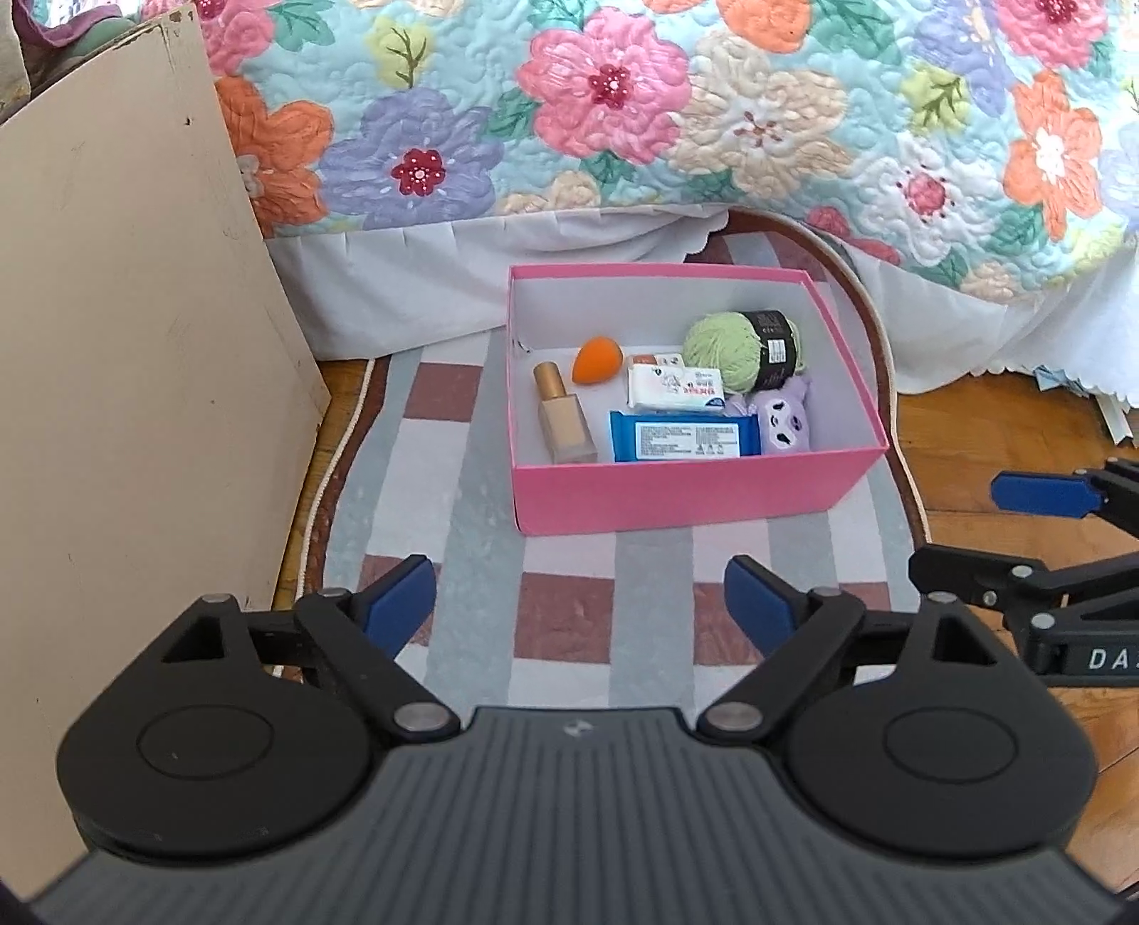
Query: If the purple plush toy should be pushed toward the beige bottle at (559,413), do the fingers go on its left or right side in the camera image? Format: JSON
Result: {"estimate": "right"}
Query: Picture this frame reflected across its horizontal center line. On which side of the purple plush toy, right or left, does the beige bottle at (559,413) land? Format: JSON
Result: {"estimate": "left"}
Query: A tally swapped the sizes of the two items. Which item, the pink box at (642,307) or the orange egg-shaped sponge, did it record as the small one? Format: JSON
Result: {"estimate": "the pink box"}
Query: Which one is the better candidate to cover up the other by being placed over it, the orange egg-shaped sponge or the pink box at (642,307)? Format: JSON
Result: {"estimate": "the pink box"}
